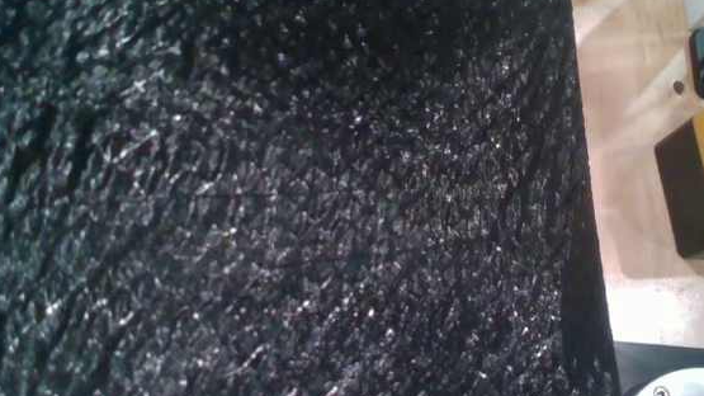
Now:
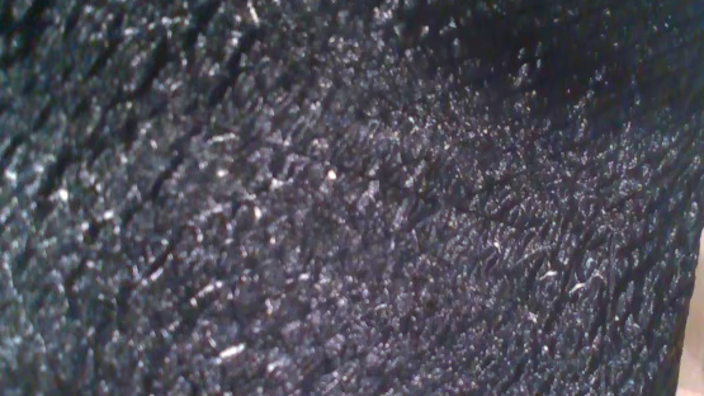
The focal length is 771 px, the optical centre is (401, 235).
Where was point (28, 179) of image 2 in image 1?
out of view
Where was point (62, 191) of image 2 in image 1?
out of view
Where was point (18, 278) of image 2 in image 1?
out of view
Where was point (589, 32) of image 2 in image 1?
[406, 0]
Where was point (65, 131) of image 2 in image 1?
out of view
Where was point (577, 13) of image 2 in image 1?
out of view
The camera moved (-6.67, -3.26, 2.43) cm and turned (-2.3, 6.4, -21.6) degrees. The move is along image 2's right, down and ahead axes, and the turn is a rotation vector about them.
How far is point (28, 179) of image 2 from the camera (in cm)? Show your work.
In image 1: out of view, so can't triangulate
Depth ≈ 19.2 cm
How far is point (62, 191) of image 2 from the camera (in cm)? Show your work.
In image 1: out of view, so can't triangulate
Depth ≈ 19.5 cm
